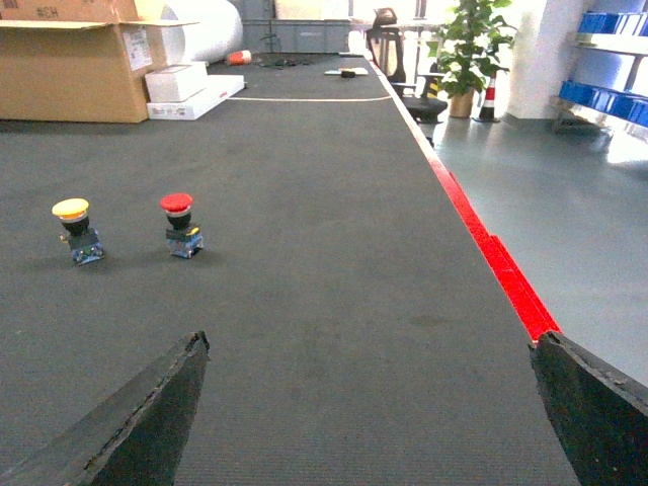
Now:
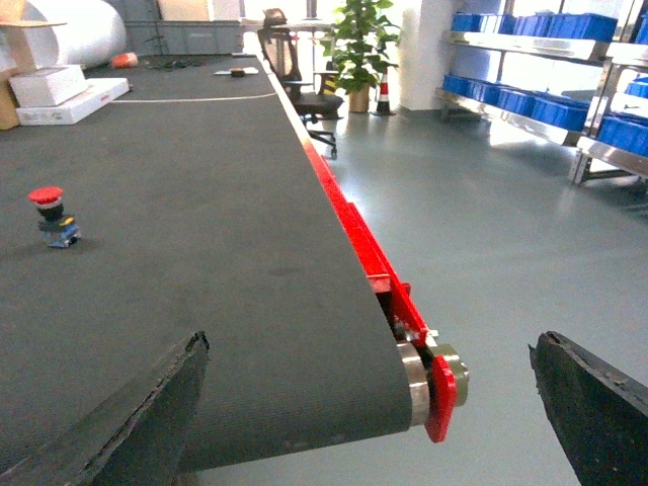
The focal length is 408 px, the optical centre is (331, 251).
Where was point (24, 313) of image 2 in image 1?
[149, 334]
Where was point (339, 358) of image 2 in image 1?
[514, 461]
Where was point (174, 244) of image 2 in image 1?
[299, 267]
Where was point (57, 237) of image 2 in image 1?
[181, 246]
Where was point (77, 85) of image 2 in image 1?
[200, 82]
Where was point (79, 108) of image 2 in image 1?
[200, 105]
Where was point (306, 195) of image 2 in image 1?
[438, 221]
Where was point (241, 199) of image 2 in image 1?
[366, 219]
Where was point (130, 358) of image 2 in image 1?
[259, 414]
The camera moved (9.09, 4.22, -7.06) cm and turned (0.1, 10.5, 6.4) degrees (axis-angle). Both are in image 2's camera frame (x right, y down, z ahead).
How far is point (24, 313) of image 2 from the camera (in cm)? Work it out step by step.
Match in image 1: (149, 334)
Lens distortion: small
With the camera's turn undone = (149, 334) rotated by (-0.1, -10.5, -6.4) degrees = (62, 370)
Parallax in y = 370 − 313 = 57 px
Pixels from centre = 370 − 251 = 119 px
Depth = (focal length × move down − pixels from centre × move ahead) / parallax = (408 × 4.22 − 119 × (-7.06)) / 57 = (1721.76 − (-840.14)) / 57 = 2561.9 / 57 = 44.9 cm
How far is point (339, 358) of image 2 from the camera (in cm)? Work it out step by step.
Match in image 1: (514, 461)
Lens distortion: small
With the camera's turn undone = (514, 461) rotated by (-0.1, -10.5, -6.4) degrees = (451, 432)
Parallax in x = 451 − 339 = 112 px
Pixels from centre = 451 − 331 = 120 px
Depth = (focal length × move right − pixels from centre × move ahead) / parallax = (408 × 9.09 − 120 × (-7.06)) / 112 = (3708.72 − (-847.2)) / 112 = 4555.92 / 112 = 40.7 cm
